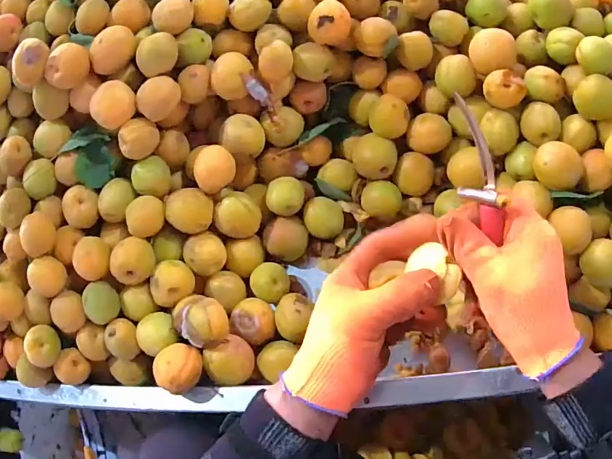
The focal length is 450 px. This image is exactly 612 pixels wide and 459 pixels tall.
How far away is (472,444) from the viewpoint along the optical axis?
1.643 ft

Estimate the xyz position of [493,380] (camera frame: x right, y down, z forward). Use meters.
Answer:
(0.166, 0.136, 0.359)

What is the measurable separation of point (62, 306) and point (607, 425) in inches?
20.75

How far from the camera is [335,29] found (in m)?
0.43

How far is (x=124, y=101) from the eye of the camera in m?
0.41

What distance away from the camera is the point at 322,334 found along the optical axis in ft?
1.00

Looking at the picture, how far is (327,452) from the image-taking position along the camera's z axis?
31.8 cm

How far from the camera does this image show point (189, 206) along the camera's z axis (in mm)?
446

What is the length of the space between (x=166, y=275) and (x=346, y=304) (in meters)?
0.21

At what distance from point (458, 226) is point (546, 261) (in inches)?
2.53

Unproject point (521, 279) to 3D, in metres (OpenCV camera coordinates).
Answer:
(0.139, 0.031, 0.264)

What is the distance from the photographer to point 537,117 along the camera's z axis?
1.286 feet

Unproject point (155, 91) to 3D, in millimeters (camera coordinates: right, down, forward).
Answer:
(-151, -135, 405)

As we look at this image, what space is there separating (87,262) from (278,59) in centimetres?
27.9

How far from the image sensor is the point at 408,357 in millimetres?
432

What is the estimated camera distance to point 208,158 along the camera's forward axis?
1.441 ft
